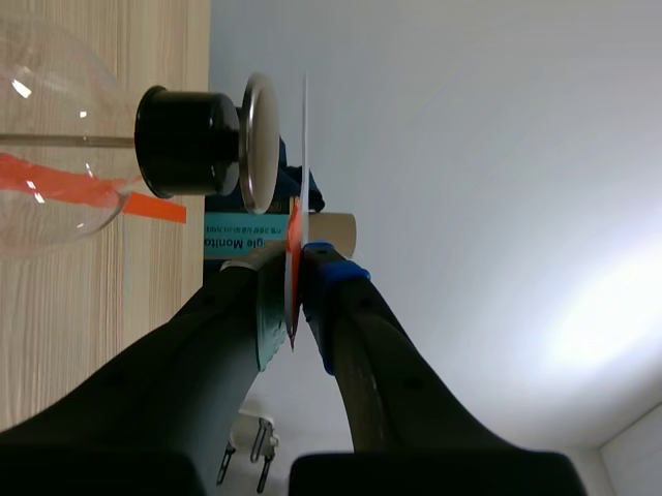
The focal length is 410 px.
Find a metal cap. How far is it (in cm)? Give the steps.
Location: (259, 123)
Opposite edges: (259, 73), (259, 213)
Apparent size = 213 - 73 = 140 px
True size ≈ 4.8 cm
Distance = focal length * true size / apparent size = 410 * 4.8 / 140 = 14.1 cm
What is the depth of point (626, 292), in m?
1.453
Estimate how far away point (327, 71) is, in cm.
98.5
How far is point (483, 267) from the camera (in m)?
1.396
